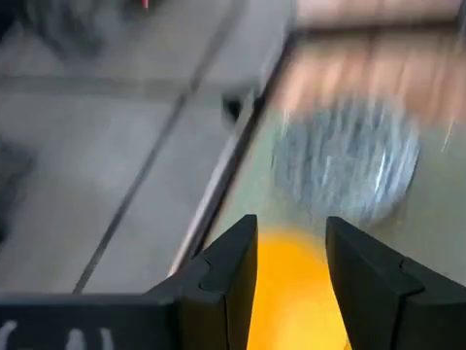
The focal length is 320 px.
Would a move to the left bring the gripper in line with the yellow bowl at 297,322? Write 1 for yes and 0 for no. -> 0
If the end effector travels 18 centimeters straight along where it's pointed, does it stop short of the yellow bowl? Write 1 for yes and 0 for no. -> 0
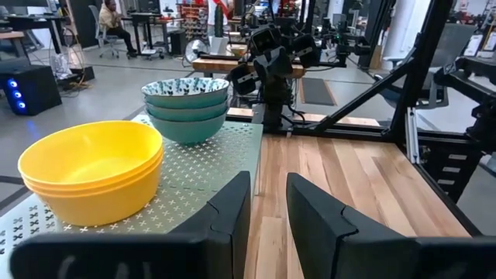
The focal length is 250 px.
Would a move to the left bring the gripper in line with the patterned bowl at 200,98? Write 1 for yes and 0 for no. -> 1
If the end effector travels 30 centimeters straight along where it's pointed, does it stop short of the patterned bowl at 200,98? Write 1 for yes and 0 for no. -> 0
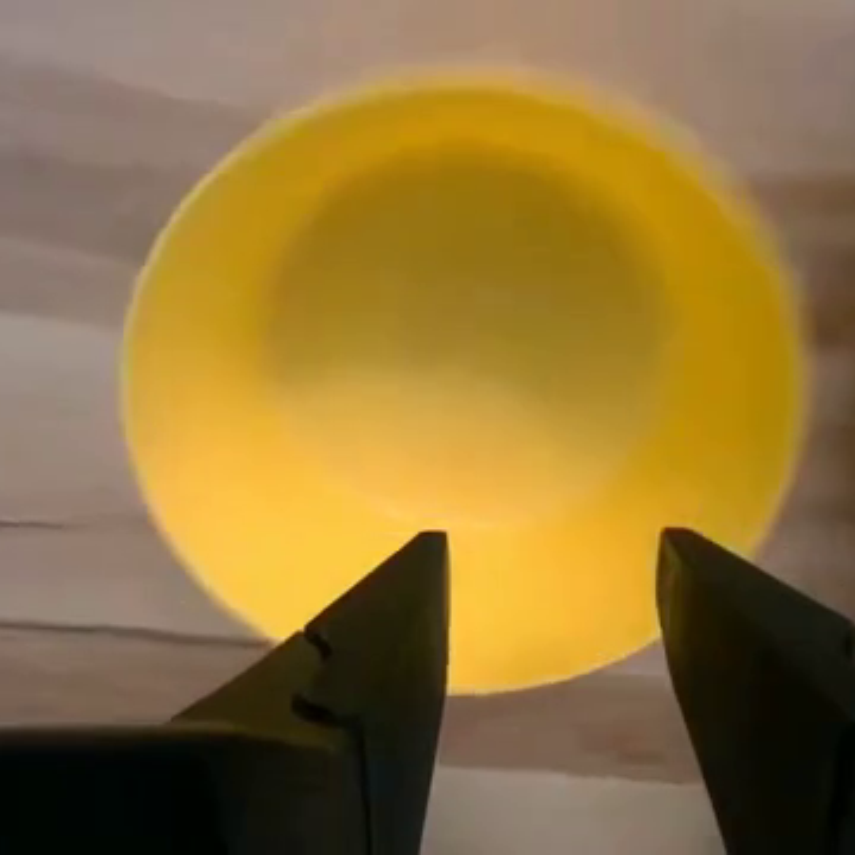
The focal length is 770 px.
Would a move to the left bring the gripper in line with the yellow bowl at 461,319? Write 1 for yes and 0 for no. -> 1
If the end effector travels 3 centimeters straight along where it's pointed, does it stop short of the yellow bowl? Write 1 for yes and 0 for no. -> 1
